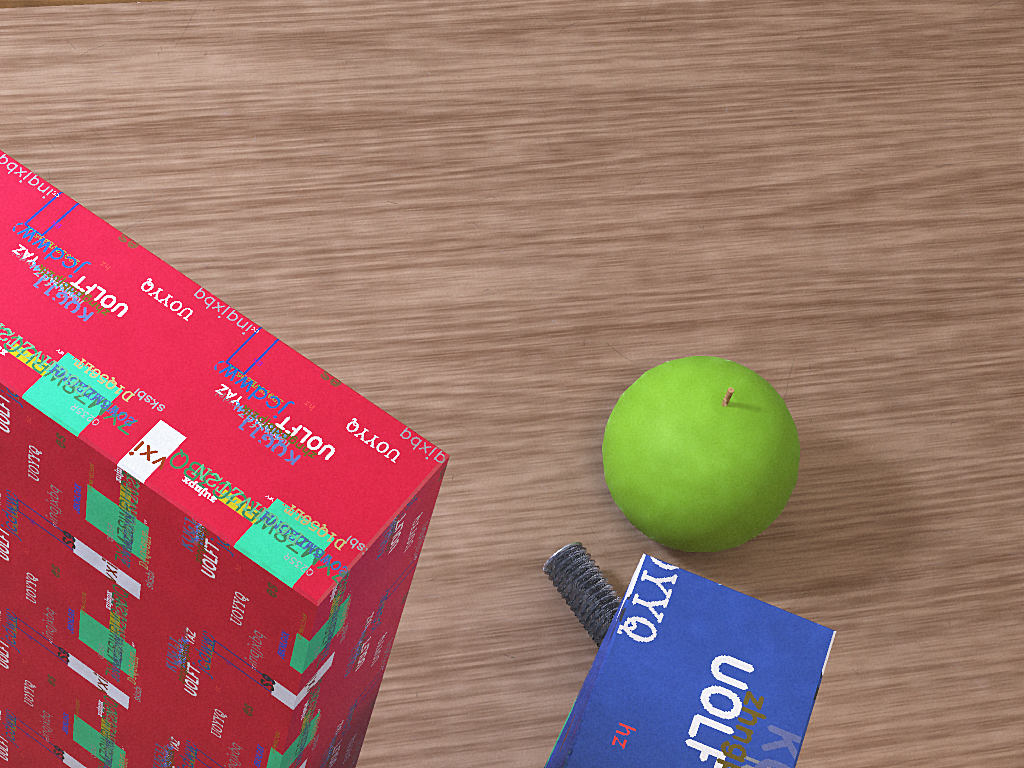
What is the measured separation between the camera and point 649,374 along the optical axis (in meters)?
0.923

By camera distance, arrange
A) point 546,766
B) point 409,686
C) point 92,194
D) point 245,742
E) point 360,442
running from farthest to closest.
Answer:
point 92,194, point 409,686, point 546,766, point 245,742, point 360,442

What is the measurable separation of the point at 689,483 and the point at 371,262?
197mm

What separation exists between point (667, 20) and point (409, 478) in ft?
2.016

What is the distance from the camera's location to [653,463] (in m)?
0.897

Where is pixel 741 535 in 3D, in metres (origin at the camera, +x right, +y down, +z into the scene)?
(0.093, 0.061, 0.912)

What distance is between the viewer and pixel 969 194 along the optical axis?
1094 millimetres

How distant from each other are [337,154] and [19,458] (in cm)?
48.4

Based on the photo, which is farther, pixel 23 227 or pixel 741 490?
pixel 741 490

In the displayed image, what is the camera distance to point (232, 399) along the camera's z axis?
0.556 meters

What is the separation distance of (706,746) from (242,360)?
17.9 centimetres

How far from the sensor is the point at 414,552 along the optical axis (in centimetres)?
59.1

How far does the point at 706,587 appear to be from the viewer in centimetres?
66.5

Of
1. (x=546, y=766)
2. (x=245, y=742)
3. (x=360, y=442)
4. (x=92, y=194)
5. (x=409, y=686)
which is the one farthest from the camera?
(x=92, y=194)

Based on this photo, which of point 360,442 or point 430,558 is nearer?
point 360,442

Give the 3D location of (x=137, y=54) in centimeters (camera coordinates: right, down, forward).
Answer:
(-17.4, -15.3, 104.6)

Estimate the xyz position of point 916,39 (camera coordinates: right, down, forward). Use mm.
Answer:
(206, -176, 1148)

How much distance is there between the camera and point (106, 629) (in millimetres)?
608

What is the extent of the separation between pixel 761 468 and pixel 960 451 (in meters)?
0.147

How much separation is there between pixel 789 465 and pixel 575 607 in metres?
0.104

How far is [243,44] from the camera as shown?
1062mm

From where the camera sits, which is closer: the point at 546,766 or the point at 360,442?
the point at 360,442

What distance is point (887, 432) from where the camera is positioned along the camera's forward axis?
39.49 inches
